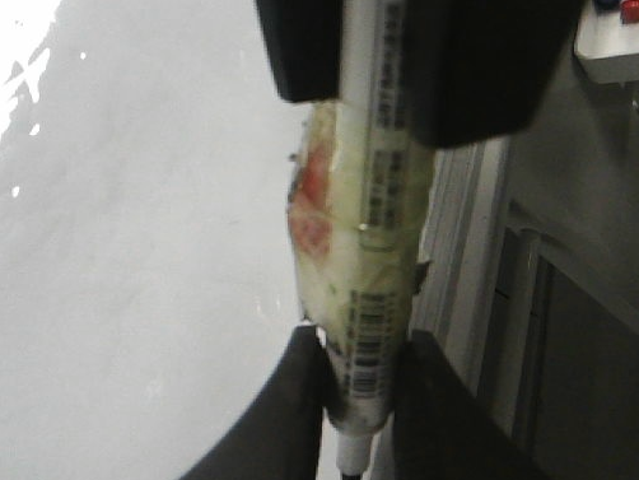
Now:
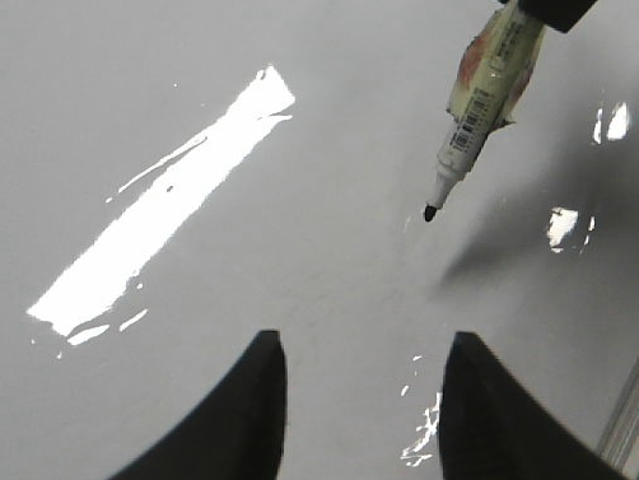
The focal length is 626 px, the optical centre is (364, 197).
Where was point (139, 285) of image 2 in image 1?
out of view
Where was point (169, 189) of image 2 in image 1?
out of view
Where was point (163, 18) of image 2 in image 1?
out of view
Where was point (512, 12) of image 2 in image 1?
moved
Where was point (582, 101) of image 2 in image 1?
out of view
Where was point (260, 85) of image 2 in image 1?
out of view
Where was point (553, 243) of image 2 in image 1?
hidden
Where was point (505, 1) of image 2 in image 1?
moved
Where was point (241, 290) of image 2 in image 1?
out of view
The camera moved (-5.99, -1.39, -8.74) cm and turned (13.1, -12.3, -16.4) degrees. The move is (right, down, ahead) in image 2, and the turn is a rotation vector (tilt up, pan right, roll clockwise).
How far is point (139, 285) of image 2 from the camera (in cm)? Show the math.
Same point in image 1: out of view, so can't triangulate
Depth ≈ 26.3 cm
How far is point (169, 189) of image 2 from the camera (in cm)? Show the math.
Same point in image 1: out of view, so can't triangulate
Depth ≈ 28.3 cm
